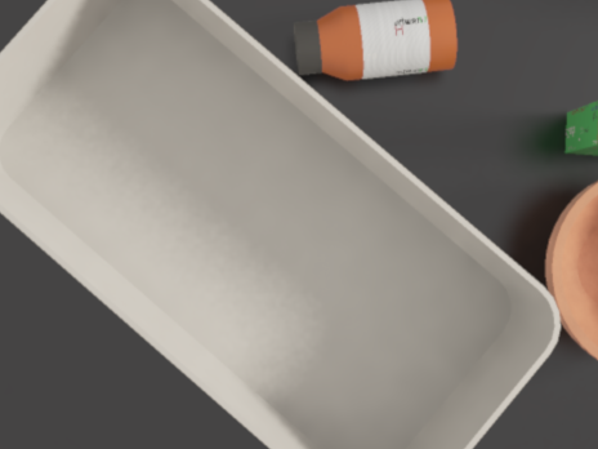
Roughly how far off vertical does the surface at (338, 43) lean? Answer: Approx. 63°.
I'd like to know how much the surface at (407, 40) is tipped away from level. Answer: Approx. 17°.
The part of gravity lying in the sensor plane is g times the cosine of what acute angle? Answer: Approx. 89°.
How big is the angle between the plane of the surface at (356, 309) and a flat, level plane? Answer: Approx. 0°.
